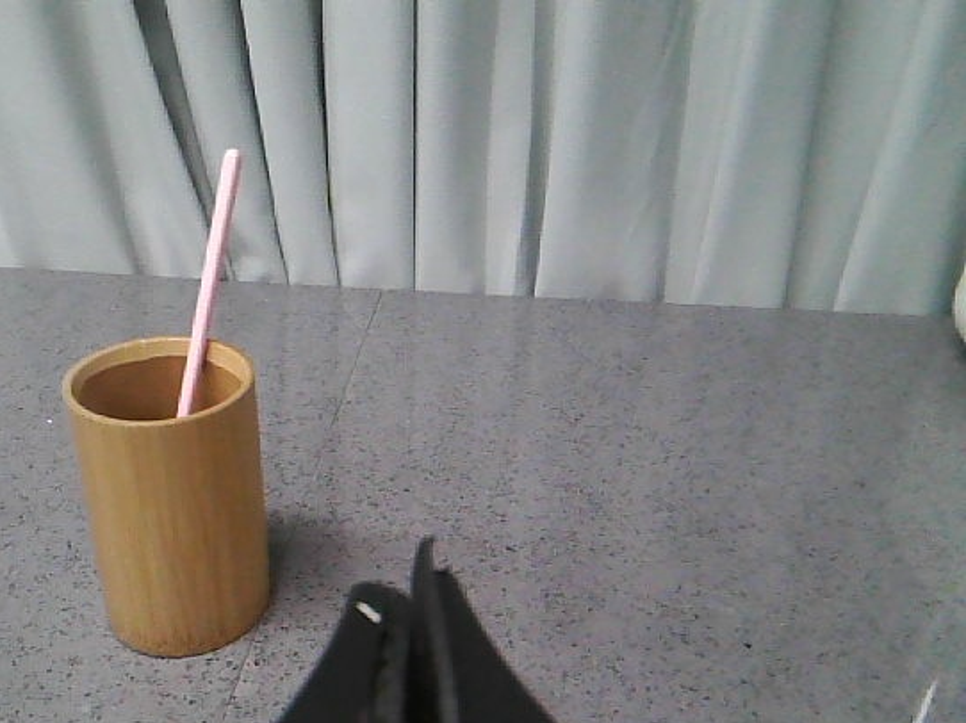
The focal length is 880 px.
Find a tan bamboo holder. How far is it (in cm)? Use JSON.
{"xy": [171, 485], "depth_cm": 36.8}
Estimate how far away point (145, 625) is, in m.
0.408
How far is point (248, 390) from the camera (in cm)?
38.0
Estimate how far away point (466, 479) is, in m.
0.545
